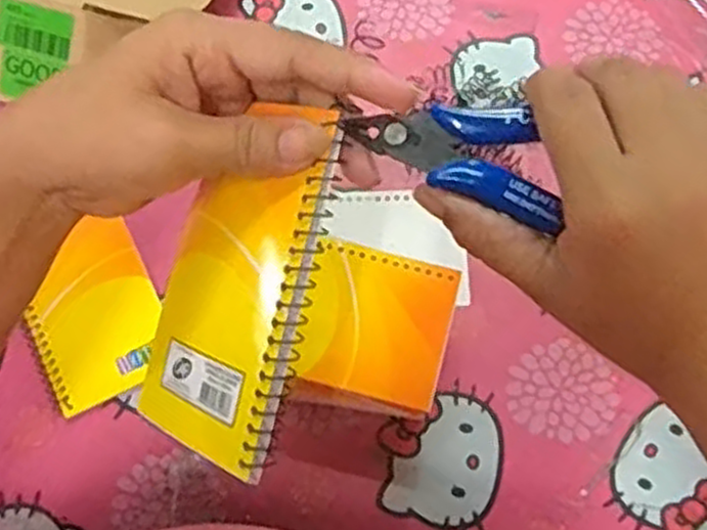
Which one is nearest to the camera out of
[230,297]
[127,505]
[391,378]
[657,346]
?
[657,346]

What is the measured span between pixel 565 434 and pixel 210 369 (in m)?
0.273

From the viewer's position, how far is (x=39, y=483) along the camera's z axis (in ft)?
1.575

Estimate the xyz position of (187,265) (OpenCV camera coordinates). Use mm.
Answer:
(-67, 0, 320)

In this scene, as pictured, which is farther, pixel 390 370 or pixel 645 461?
pixel 645 461

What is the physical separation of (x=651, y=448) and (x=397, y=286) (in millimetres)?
189

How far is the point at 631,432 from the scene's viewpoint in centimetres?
48.9

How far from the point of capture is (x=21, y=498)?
18.80 inches

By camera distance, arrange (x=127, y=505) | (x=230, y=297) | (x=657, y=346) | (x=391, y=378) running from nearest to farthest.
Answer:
(x=657, y=346)
(x=230, y=297)
(x=391, y=378)
(x=127, y=505)

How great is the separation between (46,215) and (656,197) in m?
0.213

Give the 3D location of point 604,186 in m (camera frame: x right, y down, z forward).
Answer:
(0.075, -0.023, 0.239)

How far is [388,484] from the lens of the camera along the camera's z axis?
48.0cm

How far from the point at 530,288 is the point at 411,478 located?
0.247m

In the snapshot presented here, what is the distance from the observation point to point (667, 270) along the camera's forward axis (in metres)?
0.239

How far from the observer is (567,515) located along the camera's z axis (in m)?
0.475

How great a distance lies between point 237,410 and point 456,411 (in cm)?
24.0

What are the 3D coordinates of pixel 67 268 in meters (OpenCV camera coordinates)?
(-0.184, 0.002, 0.509)

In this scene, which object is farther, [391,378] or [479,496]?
[479,496]

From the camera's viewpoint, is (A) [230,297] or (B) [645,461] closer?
(A) [230,297]

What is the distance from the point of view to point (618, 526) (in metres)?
0.474

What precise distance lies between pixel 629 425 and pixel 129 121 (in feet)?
1.194

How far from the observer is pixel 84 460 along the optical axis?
48.4cm

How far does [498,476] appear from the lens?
48.3cm
